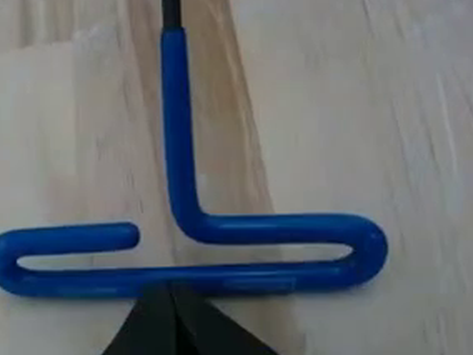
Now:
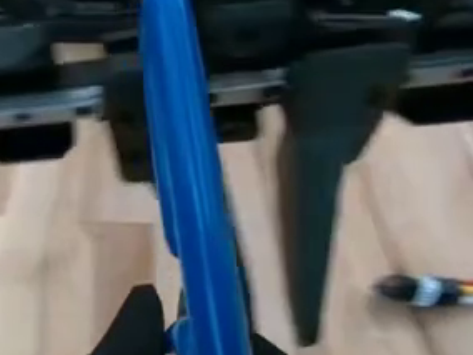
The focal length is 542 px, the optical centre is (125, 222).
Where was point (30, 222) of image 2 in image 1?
out of view
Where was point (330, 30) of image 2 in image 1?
moved
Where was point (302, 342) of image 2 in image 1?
moved
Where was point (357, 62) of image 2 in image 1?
moved
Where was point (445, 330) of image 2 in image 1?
out of view
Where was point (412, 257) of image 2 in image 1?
out of view
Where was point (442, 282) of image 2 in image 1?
out of view
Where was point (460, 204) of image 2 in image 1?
out of view
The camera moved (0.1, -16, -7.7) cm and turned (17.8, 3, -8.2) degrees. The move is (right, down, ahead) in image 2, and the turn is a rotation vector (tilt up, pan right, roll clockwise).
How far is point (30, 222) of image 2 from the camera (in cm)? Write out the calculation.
In image 1: out of view, so can't triangulate
Depth ~ 32.2 cm
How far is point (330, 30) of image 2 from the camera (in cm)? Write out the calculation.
In image 1: it moved, so can't triangulate
Depth ~ 15.6 cm
